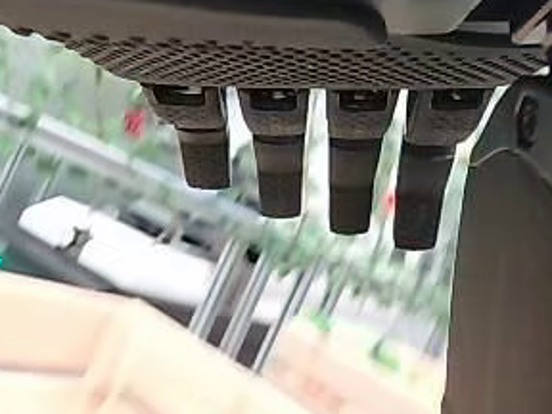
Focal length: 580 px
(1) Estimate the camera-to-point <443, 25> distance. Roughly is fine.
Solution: Around 7 centimeters.
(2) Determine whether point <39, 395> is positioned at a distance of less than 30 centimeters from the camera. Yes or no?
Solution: No.
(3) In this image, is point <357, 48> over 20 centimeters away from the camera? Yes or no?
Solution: No.
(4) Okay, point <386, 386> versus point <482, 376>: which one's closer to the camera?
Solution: Point <482, 376> is the nearer one.
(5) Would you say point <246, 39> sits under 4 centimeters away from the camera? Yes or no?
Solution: No.
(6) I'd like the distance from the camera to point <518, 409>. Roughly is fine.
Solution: Maybe 9 centimeters.
